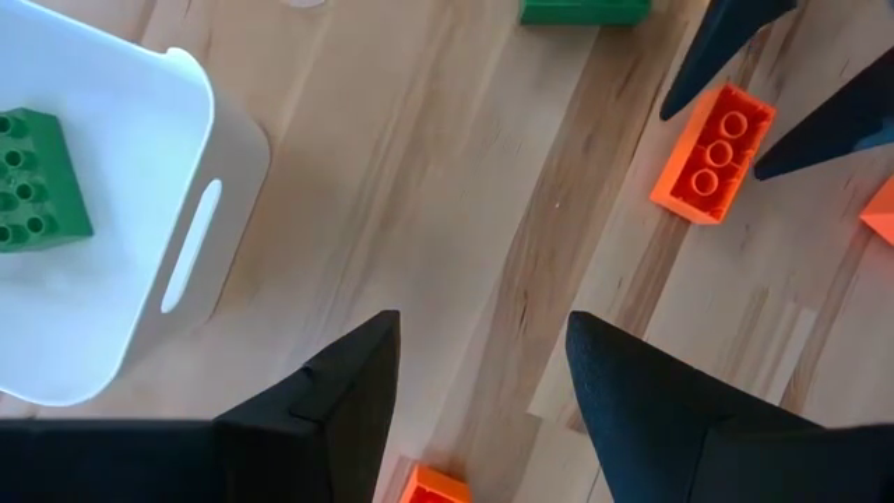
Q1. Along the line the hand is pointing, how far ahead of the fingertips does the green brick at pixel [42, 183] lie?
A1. 4.7 inches.

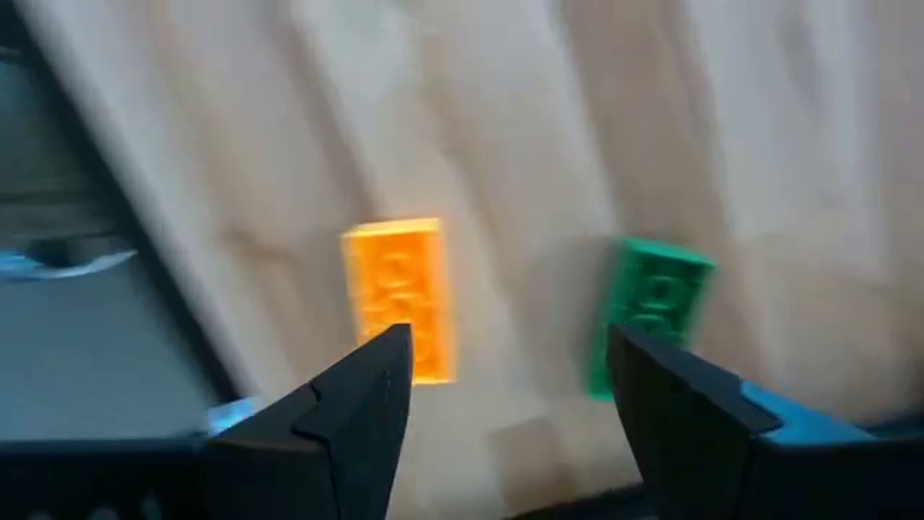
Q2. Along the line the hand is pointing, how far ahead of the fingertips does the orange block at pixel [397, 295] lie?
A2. 2.9 inches.

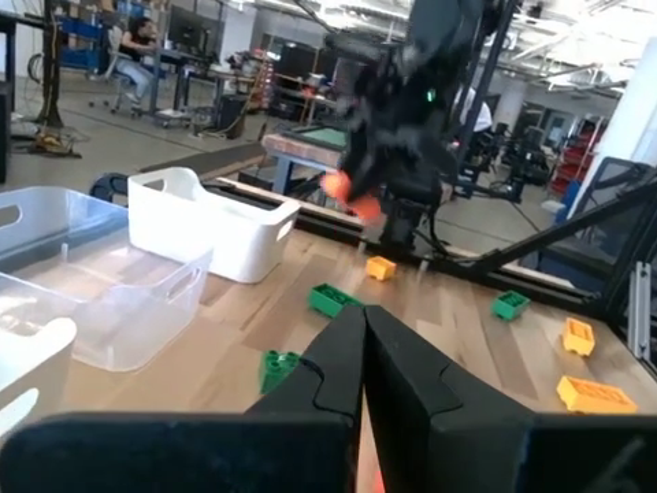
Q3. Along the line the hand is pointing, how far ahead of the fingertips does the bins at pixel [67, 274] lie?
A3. 12.4 inches.

